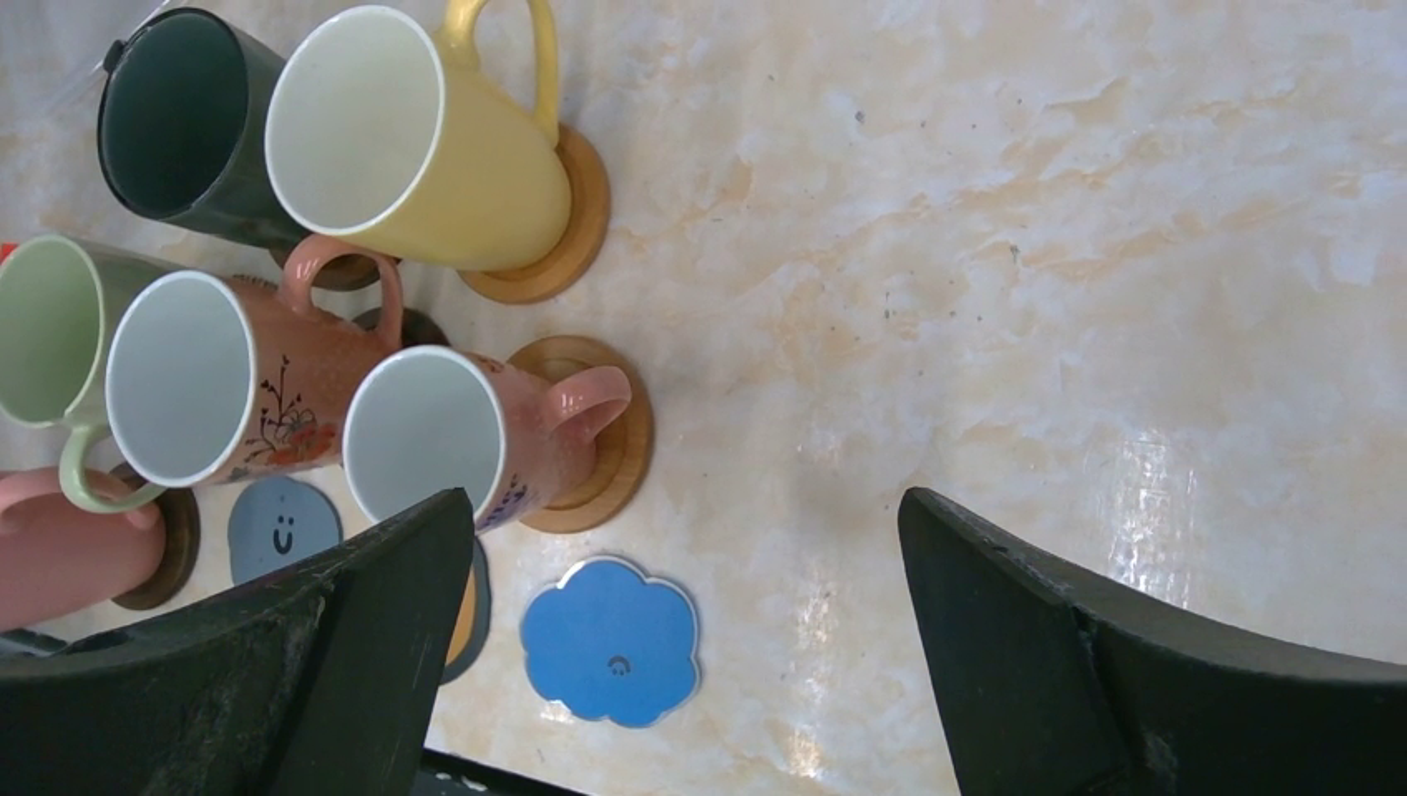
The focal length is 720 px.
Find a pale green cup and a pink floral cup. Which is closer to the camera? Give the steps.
Pale green cup: pixel (70, 281), depth ≈ 34.5 cm
Pink floral cup: pixel (467, 423), depth ≈ 27.0 cm
Comparison: 27.0 < 34.5
Answer: pink floral cup
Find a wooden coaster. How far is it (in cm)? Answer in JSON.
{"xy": [555, 357], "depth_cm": 33.1}
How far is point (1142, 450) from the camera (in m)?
0.255
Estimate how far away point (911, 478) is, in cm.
28.1
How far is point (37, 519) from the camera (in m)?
0.340
